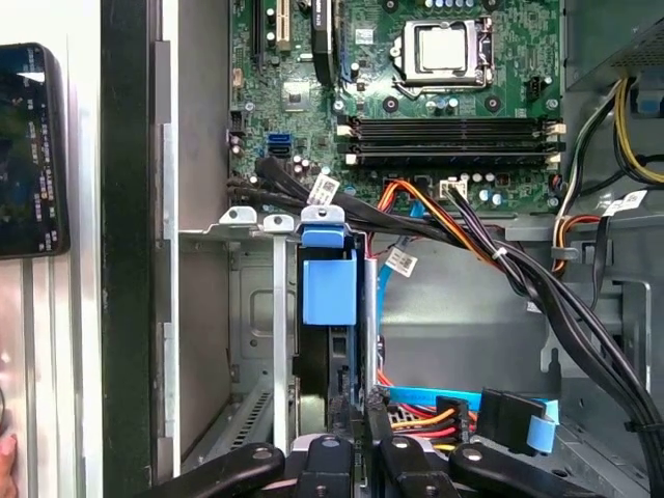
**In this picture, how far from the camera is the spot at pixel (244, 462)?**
10.2 cm, roughly.

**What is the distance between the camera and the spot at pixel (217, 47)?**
Around 28.5 cm.

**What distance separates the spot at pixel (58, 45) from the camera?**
32.6 cm or so.

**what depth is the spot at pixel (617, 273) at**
About 23.9 cm.

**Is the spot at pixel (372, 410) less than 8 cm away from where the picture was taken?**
No.

